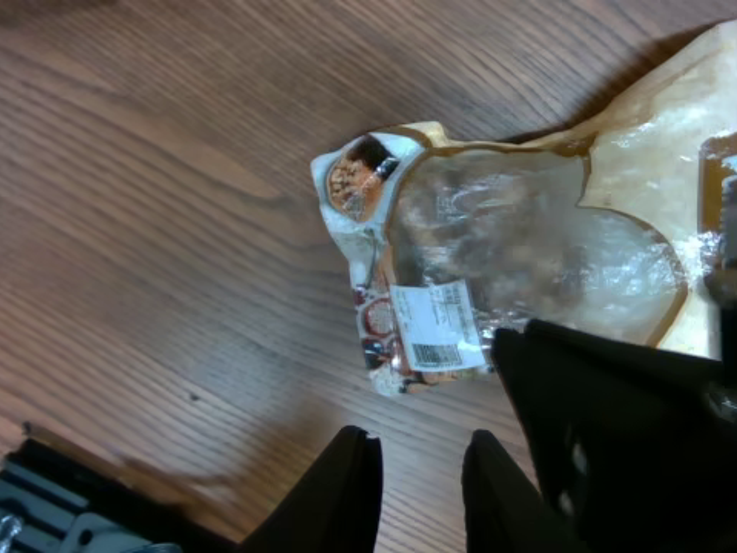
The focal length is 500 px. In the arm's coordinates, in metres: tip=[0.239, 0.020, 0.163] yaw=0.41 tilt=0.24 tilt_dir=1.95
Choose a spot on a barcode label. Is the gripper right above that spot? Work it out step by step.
Barcode label: at (433, 309)
Going straight down, the gripper lands at: (412, 283)
Error right in the image ≈ 0.010 m
Error up in the image ≈ -0.012 m
Image right, in the arm's axes = (cos(yaw), sin(yaw)) = (cos(0.41), sin(0.41)) = (0.917, 0.399)
Image up, in the arm's axes = (-sin(yaw), cos(yaw)) = (-0.399, 0.917)
Move = error right × image right + error up × image up = 0.010 × (0.917, 0.399) + (-0.012) × (-0.399, 0.917) = (0.014, -0.007) m
Goal = tip + move = (0.239, 0.020) + (0.014, -0.007) = (0.253, 0.013) m
Distance to move = √(0.014² + (-0.007)²) = 0.016 m
Lined up (within 0.02 m)? 0.016 < 0.02, so yes
